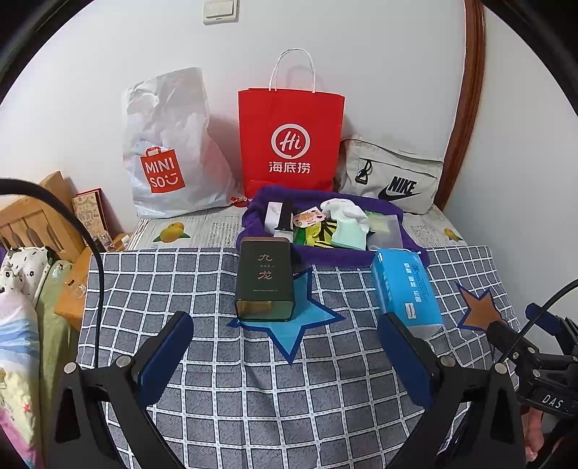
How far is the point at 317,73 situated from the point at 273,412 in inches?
28.30

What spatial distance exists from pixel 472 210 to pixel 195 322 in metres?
0.892

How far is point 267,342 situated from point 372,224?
1.075 feet

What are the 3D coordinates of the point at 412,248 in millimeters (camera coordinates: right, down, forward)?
(262, -6, 403)

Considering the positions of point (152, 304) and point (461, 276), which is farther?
point (461, 276)

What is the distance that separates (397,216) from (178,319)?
520 mm

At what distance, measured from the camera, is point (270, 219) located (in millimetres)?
438

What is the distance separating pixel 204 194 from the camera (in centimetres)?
45.8

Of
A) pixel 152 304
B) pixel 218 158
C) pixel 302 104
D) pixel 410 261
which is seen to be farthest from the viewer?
pixel 218 158

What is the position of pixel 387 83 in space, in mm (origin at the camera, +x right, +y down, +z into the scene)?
(303, -495, 462)

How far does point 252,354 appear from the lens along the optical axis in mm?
280

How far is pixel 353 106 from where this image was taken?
20.48 inches

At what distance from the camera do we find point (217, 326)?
306 millimetres

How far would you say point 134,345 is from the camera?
0.852 ft

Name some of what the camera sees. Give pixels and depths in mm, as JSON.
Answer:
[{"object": "Miniso plastic bag", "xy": [166, 152], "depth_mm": 349}, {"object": "red paper bag", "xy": [291, 141], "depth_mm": 452}, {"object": "purple cloth bin", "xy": [327, 254], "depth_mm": 388}, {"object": "grey Nike bag", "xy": [392, 179], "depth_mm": 507}, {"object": "blue tissue pack", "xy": [406, 290], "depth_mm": 301}, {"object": "dark green tin", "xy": [264, 281], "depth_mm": 297}]

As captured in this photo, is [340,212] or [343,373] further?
[340,212]

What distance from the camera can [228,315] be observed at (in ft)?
1.050

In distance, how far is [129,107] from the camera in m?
0.266
